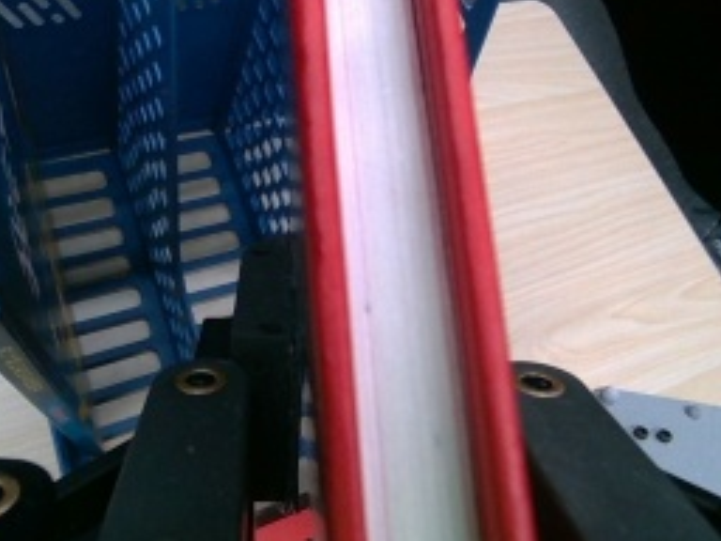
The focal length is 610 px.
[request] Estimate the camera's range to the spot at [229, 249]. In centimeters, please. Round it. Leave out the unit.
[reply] 45
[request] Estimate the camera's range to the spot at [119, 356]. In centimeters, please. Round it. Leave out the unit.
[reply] 39
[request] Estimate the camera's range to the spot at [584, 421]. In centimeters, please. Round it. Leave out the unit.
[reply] 7
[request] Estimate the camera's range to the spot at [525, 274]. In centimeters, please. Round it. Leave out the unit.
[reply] 53
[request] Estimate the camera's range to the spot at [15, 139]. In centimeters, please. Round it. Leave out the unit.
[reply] 23
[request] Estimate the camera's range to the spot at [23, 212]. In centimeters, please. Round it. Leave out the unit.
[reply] 19
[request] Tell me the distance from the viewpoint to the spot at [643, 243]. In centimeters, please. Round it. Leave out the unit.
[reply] 59
